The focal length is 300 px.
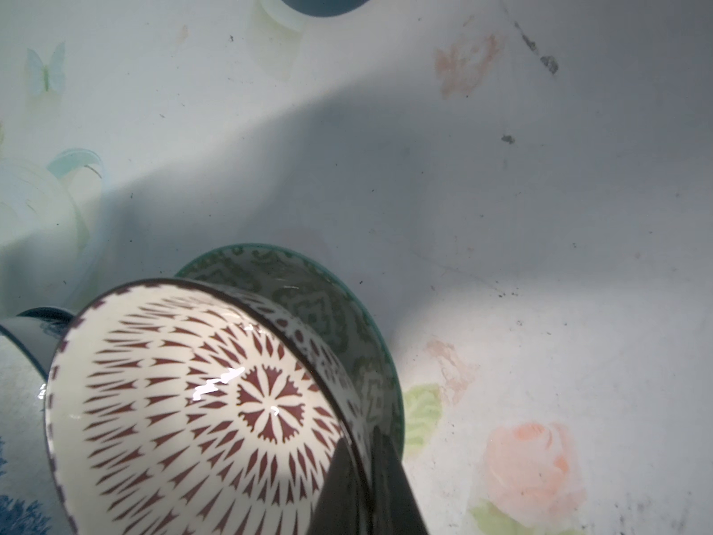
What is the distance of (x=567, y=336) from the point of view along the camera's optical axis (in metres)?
0.137

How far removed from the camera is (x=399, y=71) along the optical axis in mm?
154

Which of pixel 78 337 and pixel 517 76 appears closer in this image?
pixel 78 337

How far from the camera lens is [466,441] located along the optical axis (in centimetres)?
15.0

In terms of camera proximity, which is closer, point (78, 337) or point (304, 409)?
point (78, 337)

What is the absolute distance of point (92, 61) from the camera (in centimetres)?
21.4

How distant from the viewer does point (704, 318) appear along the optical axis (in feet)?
0.403

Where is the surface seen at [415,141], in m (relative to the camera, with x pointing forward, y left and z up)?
(0.152, -0.030, 0.059)

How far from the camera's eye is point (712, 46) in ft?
0.394

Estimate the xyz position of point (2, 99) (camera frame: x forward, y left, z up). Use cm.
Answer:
(24.3, 28.1, 12.4)

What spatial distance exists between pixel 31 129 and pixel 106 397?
0.248m

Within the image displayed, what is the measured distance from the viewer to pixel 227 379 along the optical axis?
13.0 centimetres

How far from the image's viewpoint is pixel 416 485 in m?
0.159

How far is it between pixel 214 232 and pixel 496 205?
0.533 ft

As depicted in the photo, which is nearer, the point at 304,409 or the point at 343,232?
the point at 304,409

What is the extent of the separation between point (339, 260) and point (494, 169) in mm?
87

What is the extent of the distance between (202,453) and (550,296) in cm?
16.6

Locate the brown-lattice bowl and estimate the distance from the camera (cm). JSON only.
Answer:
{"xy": [202, 406], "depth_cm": 12.8}
